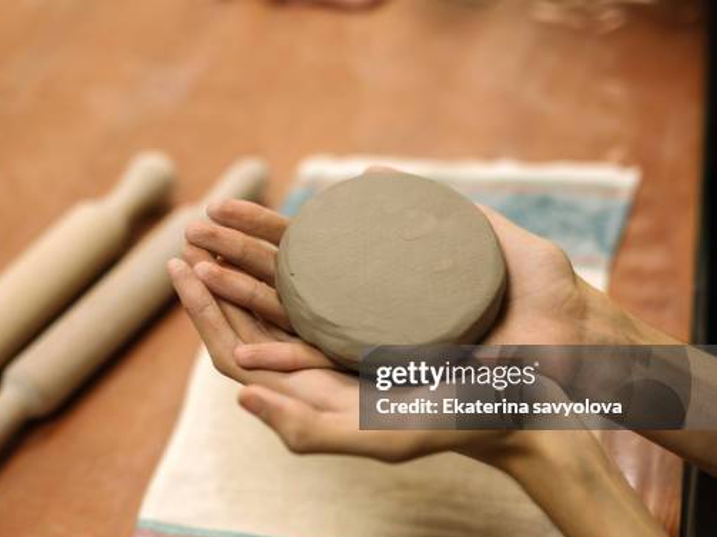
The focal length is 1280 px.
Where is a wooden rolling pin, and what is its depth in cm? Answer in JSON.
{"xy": [81, 336], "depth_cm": 84.9}
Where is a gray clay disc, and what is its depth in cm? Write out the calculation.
Position in the image: (389, 267)
Edge pixels: (278, 272), (503, 261)
Apparent span = √((503 − 278)² + (272 − 261)²) = 225 px
Actual span ≈ 12.2 cm
Depth = focal length × actual span ÷ apparent span = 1280 × 12.2 ÷ 225 = 69.4 cm
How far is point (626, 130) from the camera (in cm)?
101.3
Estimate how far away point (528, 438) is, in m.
0.658
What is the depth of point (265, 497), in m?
0.778
